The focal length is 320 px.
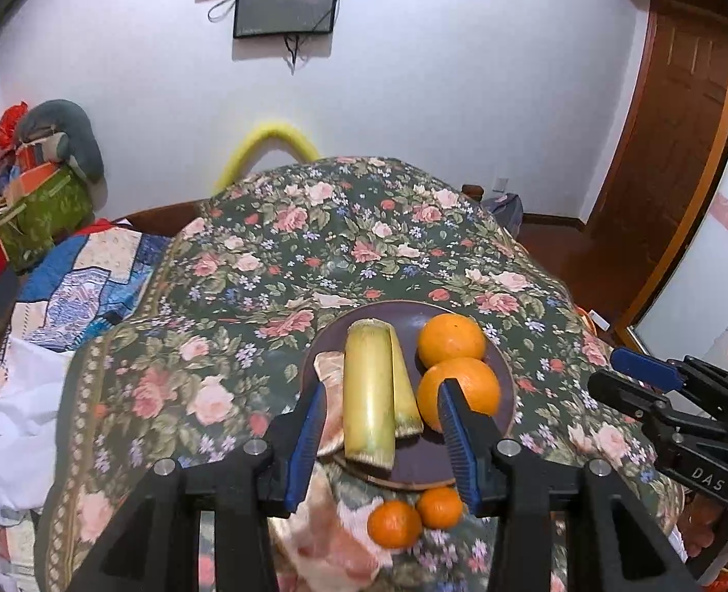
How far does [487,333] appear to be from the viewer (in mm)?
328

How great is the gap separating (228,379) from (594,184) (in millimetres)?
2451

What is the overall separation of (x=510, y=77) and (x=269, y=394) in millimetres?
1722

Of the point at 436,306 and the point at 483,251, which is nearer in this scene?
the point at 436,306

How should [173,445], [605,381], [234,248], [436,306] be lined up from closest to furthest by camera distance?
[605,381] < [173,445] < [436,306] < [234,248]

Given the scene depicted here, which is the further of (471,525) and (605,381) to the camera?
(471,525)

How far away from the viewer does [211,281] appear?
16.68 inches

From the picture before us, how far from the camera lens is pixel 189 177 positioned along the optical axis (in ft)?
4.066

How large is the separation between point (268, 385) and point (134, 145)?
146.1 cm

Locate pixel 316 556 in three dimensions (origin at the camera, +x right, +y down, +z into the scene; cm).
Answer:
(-3.3, 16.3, 14.9)

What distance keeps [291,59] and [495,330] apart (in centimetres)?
130.6

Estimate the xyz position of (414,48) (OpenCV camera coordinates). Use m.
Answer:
(0.200, -1.089, 1.066)

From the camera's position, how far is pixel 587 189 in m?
1.791

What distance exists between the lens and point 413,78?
46.03 inches

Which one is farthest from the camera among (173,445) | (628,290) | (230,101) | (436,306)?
(628,290)

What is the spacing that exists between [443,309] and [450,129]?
4.559 feet

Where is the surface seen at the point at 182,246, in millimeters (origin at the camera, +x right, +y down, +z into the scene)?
(-340, -95, 516)

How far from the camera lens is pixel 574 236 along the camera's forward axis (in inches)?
73.50

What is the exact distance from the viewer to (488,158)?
1.527 meters

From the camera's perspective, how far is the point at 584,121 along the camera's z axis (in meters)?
1.396

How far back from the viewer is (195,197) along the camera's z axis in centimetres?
131.1

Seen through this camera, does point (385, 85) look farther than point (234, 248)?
Yes

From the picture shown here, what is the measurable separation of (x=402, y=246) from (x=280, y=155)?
103.7 cm
